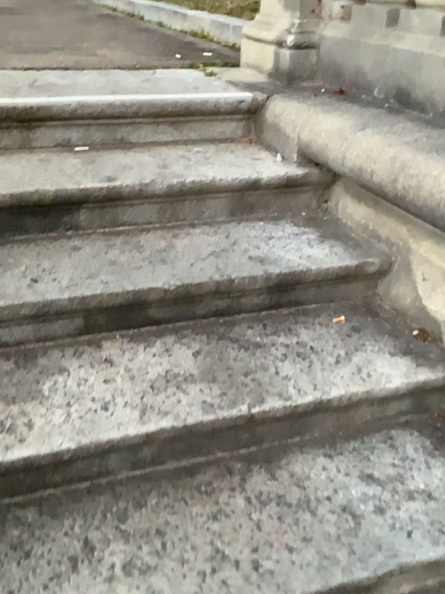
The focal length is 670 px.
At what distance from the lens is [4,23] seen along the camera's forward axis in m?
3.89

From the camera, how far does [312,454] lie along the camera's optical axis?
1.50 meters

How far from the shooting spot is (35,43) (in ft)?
10.6

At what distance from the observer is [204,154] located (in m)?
1.99

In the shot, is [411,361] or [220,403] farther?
[411,361]

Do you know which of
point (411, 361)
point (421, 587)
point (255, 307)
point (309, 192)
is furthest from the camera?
point (309, 192)

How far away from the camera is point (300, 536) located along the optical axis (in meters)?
1.29

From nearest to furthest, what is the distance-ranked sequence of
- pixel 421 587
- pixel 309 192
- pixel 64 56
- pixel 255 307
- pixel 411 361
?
pixel 421 587 → pixel 411 361 → pixel 255 307 → pixel 309 192 → pixel 64 56

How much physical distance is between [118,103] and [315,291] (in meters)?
0.82

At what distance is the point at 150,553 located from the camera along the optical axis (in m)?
1.23

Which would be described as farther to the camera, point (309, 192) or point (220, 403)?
point (309, 192)

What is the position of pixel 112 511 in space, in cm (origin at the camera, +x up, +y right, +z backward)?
(-41, -21, -131)

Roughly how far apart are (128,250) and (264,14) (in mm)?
1226

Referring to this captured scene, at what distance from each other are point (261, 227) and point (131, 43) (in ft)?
6.18

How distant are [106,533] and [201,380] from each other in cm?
37

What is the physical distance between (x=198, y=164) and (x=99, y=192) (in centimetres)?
33

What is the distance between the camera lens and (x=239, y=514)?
52.3 inches

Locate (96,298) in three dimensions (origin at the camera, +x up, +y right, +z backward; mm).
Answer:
(-2, -282, -1504)

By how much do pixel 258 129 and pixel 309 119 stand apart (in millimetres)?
291

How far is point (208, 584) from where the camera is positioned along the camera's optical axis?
1180 mm

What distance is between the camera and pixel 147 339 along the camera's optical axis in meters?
1.61

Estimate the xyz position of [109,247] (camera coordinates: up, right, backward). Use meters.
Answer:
(0.13, -0.29, -1.72)
